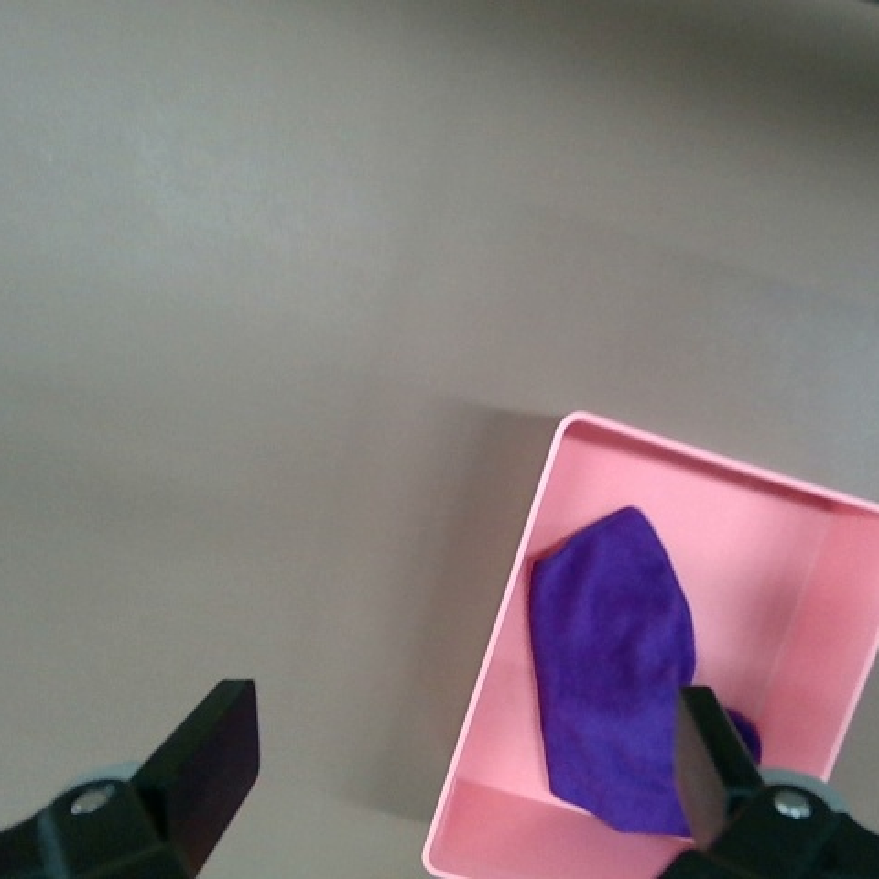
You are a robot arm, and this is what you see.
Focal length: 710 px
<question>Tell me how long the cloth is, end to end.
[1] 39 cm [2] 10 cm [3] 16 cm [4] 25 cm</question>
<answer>[4] 25 cm</answer>
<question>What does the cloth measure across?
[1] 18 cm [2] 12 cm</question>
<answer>[2] 12 cm</answer>
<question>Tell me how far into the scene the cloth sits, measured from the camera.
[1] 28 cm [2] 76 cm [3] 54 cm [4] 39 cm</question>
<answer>[3] 54 cm</answer>
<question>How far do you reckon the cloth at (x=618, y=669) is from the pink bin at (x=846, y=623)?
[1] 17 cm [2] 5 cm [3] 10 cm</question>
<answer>[1] 17 cm</answer>
